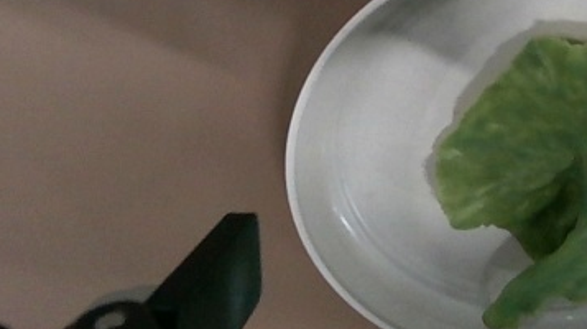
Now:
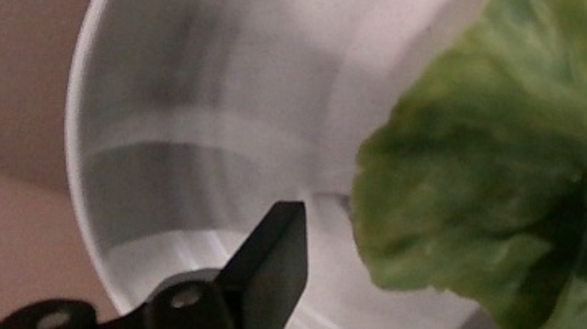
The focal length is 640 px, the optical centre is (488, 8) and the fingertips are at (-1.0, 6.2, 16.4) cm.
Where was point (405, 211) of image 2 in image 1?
[468, 181]
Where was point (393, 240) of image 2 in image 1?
[461, 199]
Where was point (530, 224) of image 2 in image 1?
[542, 186]
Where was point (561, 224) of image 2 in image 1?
[562, 186]
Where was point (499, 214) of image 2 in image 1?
[523, 181]
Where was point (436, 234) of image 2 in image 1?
[486, 194]
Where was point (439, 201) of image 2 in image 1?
[487, 175]
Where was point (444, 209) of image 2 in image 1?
[490, 180]
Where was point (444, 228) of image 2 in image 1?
[491, 191]
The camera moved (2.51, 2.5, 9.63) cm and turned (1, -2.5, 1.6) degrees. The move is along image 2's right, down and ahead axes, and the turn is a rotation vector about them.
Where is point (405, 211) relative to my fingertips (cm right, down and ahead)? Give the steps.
In image 1: (468, 181)
Lens distortion: small
Corrected for the turn = (468, 181) rotated by (-1, 2.5, -1.6) degrees = (501, 193)
Disparity in x = 501 - 405 = 96 px
Pixels from centre = 501 - 488 = 13 px
Depth = (focal length * move right - pixels from centre * move ahead) / disparity = (640 * 2.51 - 13 * 9.63) / 96 = (1606.4 - 125.19) / 96 = 1481.21 / 96 = 15.4 cm
Right of the camera = (x - centre x) * depth / focal length = (405 - 488) * 15.4 / 640 = -2.0 cm
Down from the camera = (y - centre y) * depth / focal length = (211 - 8) * 15.4 / 640 = 4.9 cm
From the fingertips = (right, down, depth) - fingertips = (-2.0, 4.9, 15.4) - (-1.0, 6.2, 16.4) = (-1.0, -1.3, -1.0) cm
Would closing now pinch that exact spot? maybe
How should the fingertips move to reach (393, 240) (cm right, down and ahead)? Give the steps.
In image 1: (461, 199)
Lens distortion: small
Corrected for the turn = (461, 199) rotated by (-1, 2.5, -1.6) degrees = (494, 211)
Disparity in x = 494 - 393 = 101 px
Pixels from centre = 494 - 488 = 6 px
Depth = (focal length * move right - pixels from centre * move ahead) / disparity = (640 * 2.51 - 6 * 9.63) / 101 = (1606.4 - 57.78) / 101 = 1548.62 / 101 = 15.3 cm
Right of the camera = (x - centre x) * depth / focal length = (393 - 488) * 15.3 / 640 = -2.3 cm
Down from the camera = (y - centre y) * depth / focal length = (240 - 8) * 15.3 / 640 = 5.5 cm
From the fingertips = (right, down, depth) - fingertips = (-2.3, 5.5, 15.3) - (-1.0, 6.2, 16.4) = (-1.3, -0.7, -1.1) cm
Would closing now pinch that exact spot? yes
